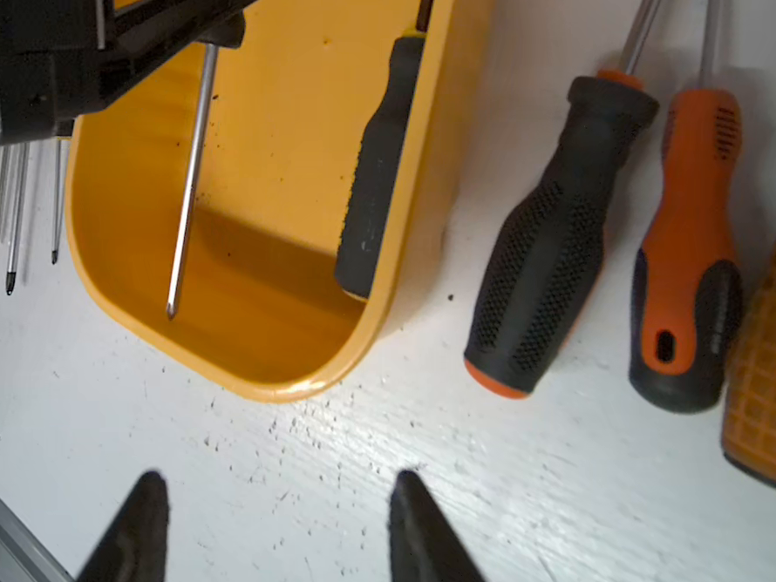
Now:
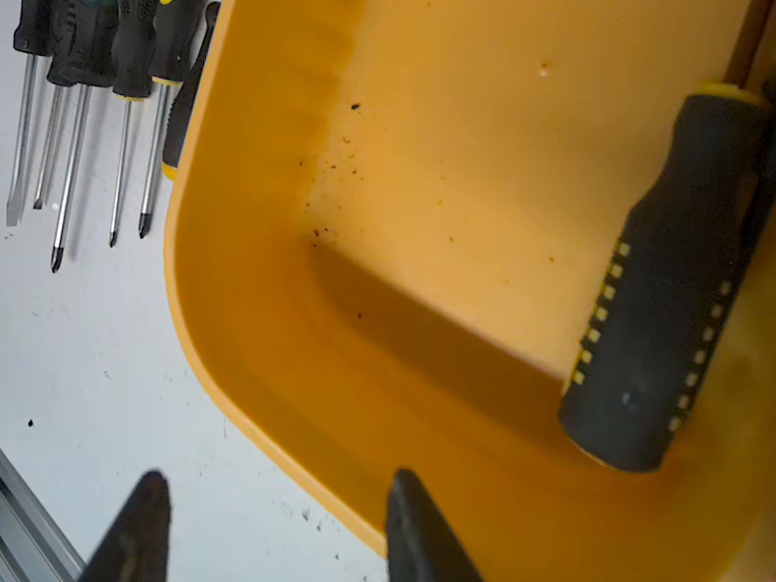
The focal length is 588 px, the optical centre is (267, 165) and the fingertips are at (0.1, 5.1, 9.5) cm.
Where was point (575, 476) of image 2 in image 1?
[347, 324]
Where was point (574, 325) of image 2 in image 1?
[342, 212]
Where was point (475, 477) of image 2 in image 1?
[301, 343]
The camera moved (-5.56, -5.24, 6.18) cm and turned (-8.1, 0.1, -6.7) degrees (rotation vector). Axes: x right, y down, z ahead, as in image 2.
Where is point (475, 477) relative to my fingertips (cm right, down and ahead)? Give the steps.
Same point in image 1: (301, 343)
Lens distortion: small
Without the rotation = (301, 343) rotated by (8.1, -0.1, 6.7) degrees = (283, 258)
Parallax in y = 258 - 477 = -219 px
Pixels from centre = 258 - 165 = 93 px
Depth = (focal length * move down - pixels from centre * move ahead) / parallax = (588 * (-5.24) - 93 * 6.18) / (-219) = (-3081.12 - 574.74) / (-219) = -3655.86 / (-219) = 16.7 cm
Right of the camera ≈ 5.9 cm
Down from the camera ≈ 8.3 cm
Offset = (right, down, depth) - fingertips = (5.9, 8.3, 16.7) - (0.1, 5.1, 9.5) = (5.8, 3.2, 7.2) cm
Is that point where the fingertips would close? no
